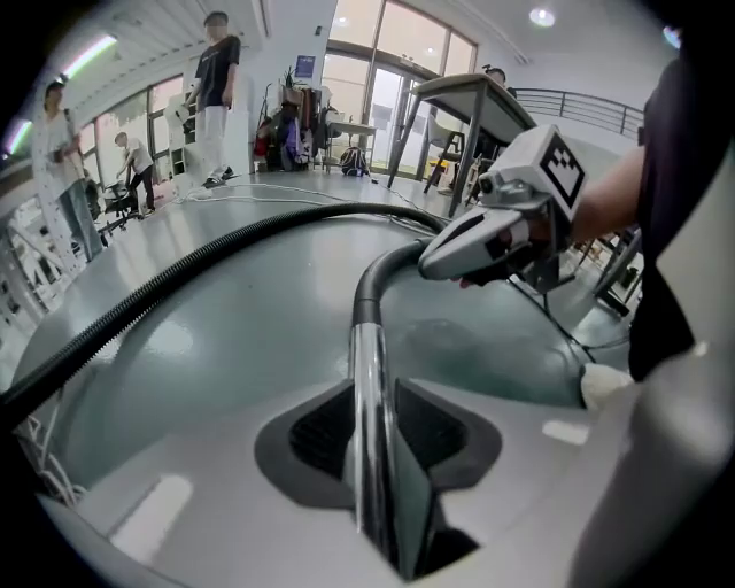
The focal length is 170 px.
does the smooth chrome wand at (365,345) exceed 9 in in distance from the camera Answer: No.
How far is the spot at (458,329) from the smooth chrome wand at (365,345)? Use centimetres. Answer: About 14 cm, straight-line.
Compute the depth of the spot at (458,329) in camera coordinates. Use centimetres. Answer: 22 cm or so.
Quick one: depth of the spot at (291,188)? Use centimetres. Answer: 85 cm.
